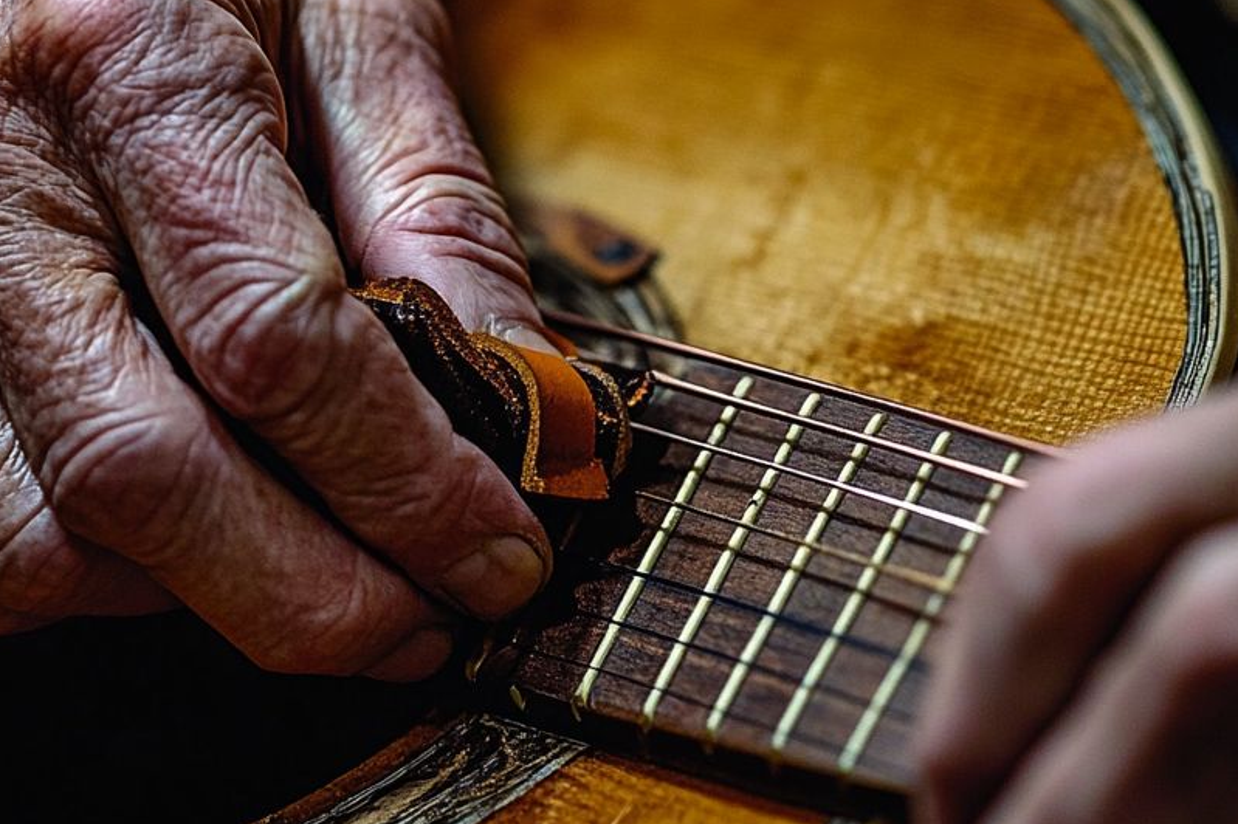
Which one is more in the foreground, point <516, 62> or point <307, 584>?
Point <307, 584>
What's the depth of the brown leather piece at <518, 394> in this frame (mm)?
299 millimetres
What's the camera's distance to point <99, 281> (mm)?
304 millimetres
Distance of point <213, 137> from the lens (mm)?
301 millimetres
